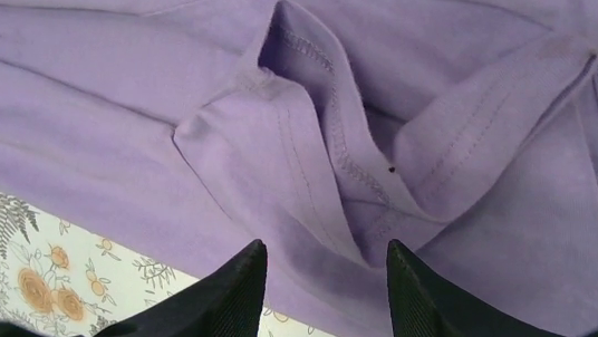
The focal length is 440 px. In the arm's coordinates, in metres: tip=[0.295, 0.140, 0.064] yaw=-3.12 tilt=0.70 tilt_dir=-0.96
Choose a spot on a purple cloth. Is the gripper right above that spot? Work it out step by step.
Purple cloth: pixel (454, 87)
Spot straight below the gripper: (360, 217)
Gap right in the picture ≈ 0.032 m
Gap up in the picture ≈ 0.052 m
Picture right, in the arm's axes = (cos(yaw), sin(yaw)) = (cos(-3.12), sin(-3.12)) = (-1.000, -0.022)
Picture up, in the arm's axes = (-sin(yaw), cos(yaw)) = (0.022, -1.000)
Move = gap right × picture right + gap up × picture up = 0.032 × (-1.000, -0.022) + 0.052 × (0.022, -1.000) = (-0.031, -0.053) m
New position = tip + move = (0.295, 0.140) + (-0.031, -0.053) = (0.264, 0.087) m
Distance to move = √((-0.031)² + (-0.053)²) = 0.061 m
Lined up (within 0.02 m)? 0.061 ≥ 0.02, so no
